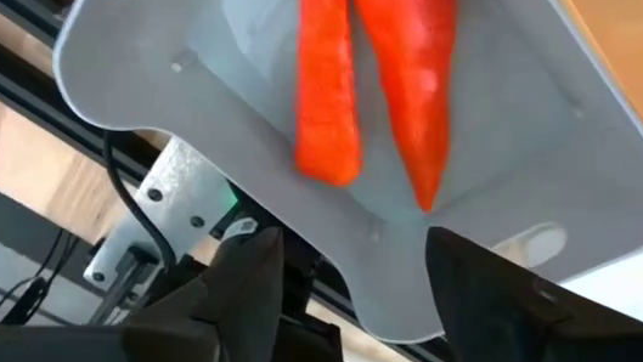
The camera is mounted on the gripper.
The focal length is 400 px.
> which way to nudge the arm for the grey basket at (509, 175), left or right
right
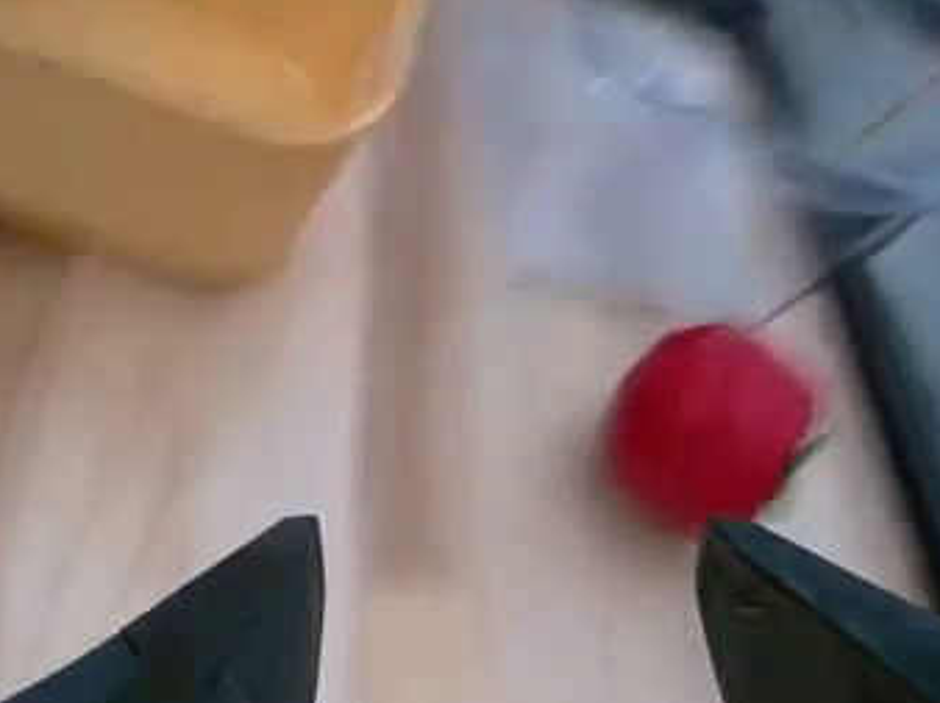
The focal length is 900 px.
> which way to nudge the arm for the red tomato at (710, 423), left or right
right
